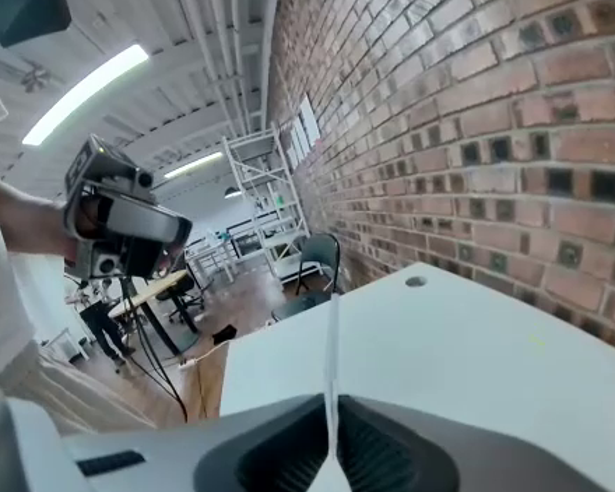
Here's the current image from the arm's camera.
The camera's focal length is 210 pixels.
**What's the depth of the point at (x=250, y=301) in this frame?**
approximately 275 centimeters

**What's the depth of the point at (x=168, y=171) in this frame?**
approximately 426 centimeters

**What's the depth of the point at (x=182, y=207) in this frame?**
approximately 459 centimeters

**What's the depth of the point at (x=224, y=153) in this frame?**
approximately 394 centimeters

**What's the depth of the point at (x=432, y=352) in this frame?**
approximately 28 centimeters

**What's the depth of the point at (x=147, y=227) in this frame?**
approximately 17 centimeters

